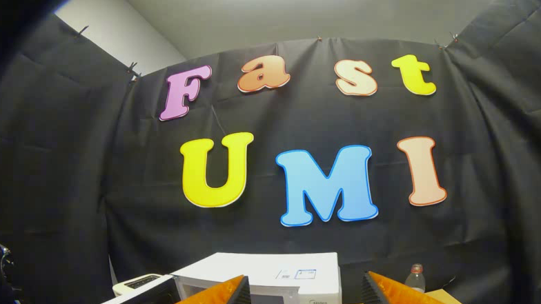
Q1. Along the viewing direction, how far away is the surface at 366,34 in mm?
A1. 1954 mm

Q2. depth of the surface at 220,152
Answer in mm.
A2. 857 mm

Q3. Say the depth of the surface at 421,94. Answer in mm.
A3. 774 mm

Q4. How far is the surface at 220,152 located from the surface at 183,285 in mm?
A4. 565 mm

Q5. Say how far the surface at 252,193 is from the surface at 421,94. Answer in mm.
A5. 846 mm

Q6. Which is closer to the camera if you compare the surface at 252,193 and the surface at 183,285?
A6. the surface at 183,285

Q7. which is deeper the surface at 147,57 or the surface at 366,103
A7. the surface at 147,57

